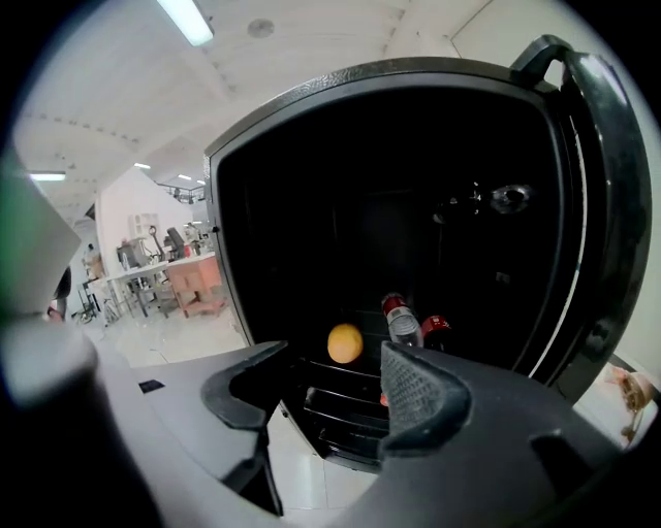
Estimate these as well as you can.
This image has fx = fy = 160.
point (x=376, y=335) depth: 18 in
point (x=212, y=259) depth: 69 in
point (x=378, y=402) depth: 10 in
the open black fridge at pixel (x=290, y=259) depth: 11 in
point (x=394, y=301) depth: 15 in
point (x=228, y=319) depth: 67 in
